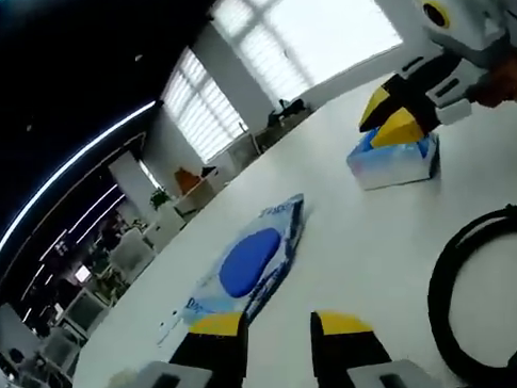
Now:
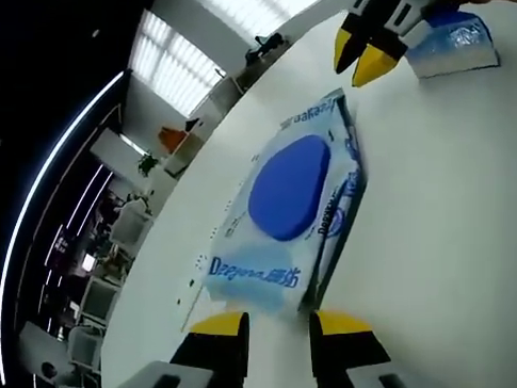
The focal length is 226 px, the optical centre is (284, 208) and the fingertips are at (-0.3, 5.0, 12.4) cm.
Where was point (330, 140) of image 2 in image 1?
[282, 234]
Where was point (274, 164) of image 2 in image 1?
[243, 244]
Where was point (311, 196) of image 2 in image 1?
[255, 273]
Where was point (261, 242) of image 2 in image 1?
[221, 295]
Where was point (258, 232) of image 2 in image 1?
[221, 288]
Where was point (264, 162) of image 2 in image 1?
[239, 241]
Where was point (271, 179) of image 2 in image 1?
[238, 255]
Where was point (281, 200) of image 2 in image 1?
[239, 271]
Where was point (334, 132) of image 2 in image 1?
[283, 230]
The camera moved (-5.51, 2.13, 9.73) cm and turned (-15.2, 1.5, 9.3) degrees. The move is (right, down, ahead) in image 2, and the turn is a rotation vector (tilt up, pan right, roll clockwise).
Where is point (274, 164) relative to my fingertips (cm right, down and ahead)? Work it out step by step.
Match in image 1: (243, 244)
Lens distortion: small
Without the rotation = (243, 244) rotated by (15.2, -1.5, -9.3) degrees = (239, 191)
Shift in x = 239 - 274 = -35 px
Pixels from centre = 239 - 284 = -45 px
Depth = (focal length * move right - pixels from centre * move ahead) / shift = (226 * (-5.51) - (-45) * 9.73) / (-35) = (-1245.26 - (-437.85)) / (-35) = -807.41 / (-35) = 23.1 cm
Right of the camera = (x - centre x) * depth / focal length = (274 - 284) * 23.1 / 226 = -1.0 cm
Down from the camera = (y - centre y) * depth / focal length = (164 - 208) * 23.1 / 226 = -4.5 cm
From the fingertips = (right, down, depth) - fingertips = (-1.0, -4.5, 23.1) - (-0.3, 5.0, 12.4) = (-0.7, -9.5, 10.7) cm
Is that point where the fingertips would close? no
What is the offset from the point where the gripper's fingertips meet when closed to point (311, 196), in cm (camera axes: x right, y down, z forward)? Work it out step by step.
Match in image 1: (255, 273)
Lens distortion: small
Without the rotation = (255, 273) rotated by (15.2, -1.5, -9.3) degrees = (256, 216)
Shift in x = 256 - 311 = -55 px
Pixels from centre = 256 - 284 = -28 px
Depth = (focal length * move right - pixels from centre * move ahead) / shift = (226 * (-5.51) - (-28) * 9.73) / (-55) = (-1245.26 - (-272.44)) / (-55) = -972.82 / (-55) = 17.7 cm
Right of the camera = (x - centre x) * depth / focal length = (311 - 284) * 17.7 / 226 = 2.1 cm
Down from the camera = (y - centre y) * depth / focal length = (196 - 208) * 17.7 / 226 = -0.9 cm
From the fingertips = (right, down, depth) - fingertips = (2.1, -0.9, 17.7) - (-0.3, 5.0, 12.4) = (2.4, -5.9, 5.3) cm
Is that point where the fingertips would close? no
